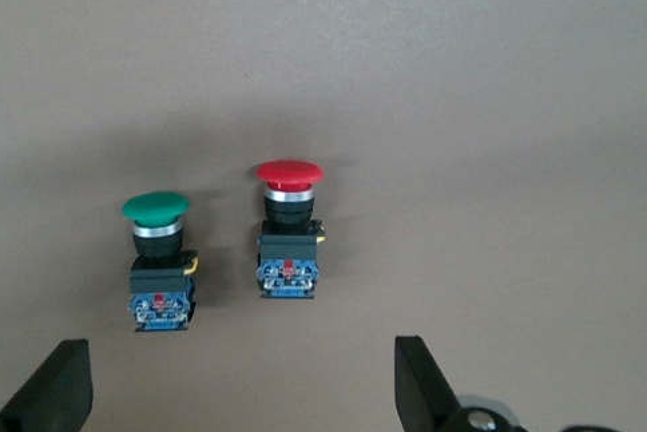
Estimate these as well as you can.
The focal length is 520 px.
Seen from behind a backlit sign showing this photo, does the red cap at (284, 175) appear to the left or right of the green-capped button at (157, 209)?
Answer:
left
In the camera's view, which way, left or right, should the green-capped button at (157, 209) be pushed to move it toward the gripper?
Answer:
right
